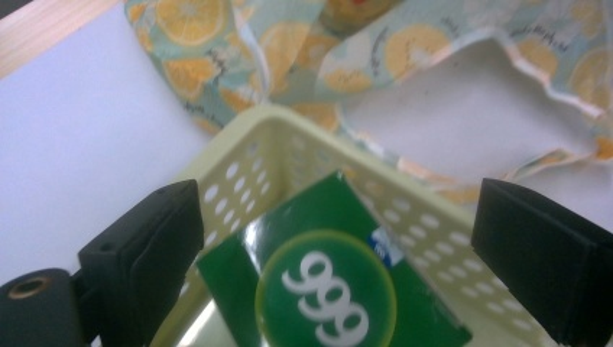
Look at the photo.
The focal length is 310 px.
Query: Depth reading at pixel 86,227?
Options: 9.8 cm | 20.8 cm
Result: 20.8 cm
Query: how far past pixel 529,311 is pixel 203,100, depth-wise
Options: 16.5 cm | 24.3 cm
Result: 16.5 cm
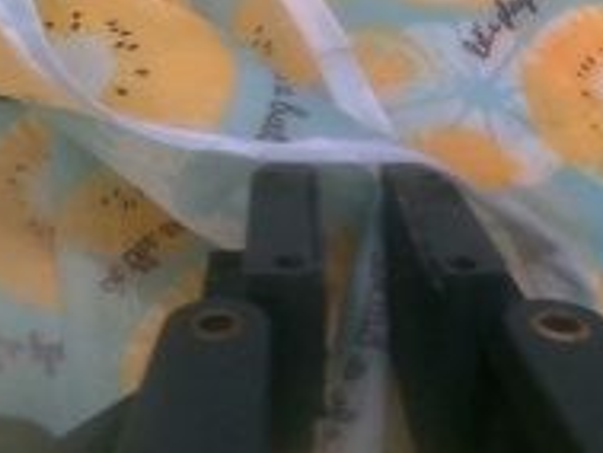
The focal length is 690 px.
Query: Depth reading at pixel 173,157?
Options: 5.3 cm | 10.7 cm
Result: 10.7 cm
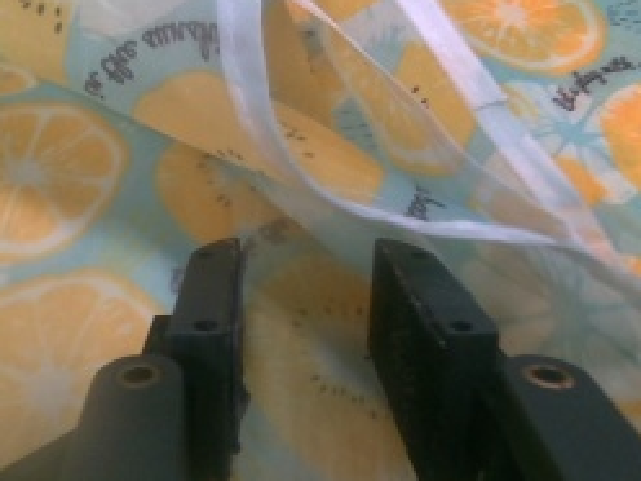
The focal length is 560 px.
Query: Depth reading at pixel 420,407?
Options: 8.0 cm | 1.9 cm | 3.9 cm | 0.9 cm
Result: 8.0 cm
